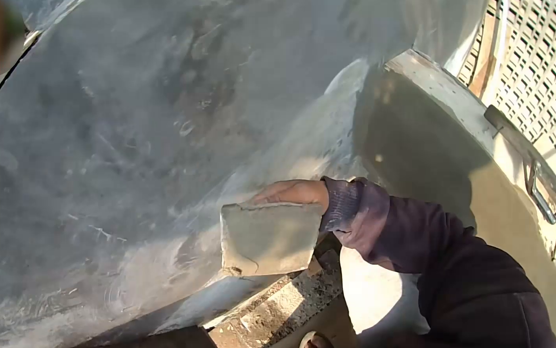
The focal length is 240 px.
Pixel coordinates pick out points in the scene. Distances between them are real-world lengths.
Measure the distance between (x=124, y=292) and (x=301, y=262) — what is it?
1.047 ft

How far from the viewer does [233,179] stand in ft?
1.14

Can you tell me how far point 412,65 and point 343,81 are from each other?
0.681ft

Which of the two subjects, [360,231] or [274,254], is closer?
[274,254]

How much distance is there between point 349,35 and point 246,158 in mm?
234

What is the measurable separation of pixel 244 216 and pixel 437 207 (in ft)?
0.82

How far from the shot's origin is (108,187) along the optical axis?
185 millimetres

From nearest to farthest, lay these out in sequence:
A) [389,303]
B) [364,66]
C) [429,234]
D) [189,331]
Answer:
[429,234] < [389,303] < [364,66] < [189,331]

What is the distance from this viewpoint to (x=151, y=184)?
22.9 centimetres

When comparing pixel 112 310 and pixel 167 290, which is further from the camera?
pixel 167 290

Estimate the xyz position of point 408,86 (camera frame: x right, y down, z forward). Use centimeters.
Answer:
(25.9, -18.1, 40.9)

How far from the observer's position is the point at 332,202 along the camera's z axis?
0.28 meters

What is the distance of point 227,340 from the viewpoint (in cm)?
171.7

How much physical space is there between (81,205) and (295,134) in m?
0.32

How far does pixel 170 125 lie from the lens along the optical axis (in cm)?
20.1

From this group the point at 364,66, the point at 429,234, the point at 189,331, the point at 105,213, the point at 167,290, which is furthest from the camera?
the point at 189,331

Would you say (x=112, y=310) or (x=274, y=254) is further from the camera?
(x=112, y=310)

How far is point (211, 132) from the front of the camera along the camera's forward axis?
0.813 ft

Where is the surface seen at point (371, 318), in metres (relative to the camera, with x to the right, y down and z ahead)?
(0.170, 0.241, 0.342)

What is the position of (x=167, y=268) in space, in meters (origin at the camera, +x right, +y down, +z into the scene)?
(-0.201, 0.167, 0.382)

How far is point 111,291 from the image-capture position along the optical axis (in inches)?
11.37

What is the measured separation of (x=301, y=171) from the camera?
0.53 meters

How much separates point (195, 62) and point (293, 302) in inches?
74.17
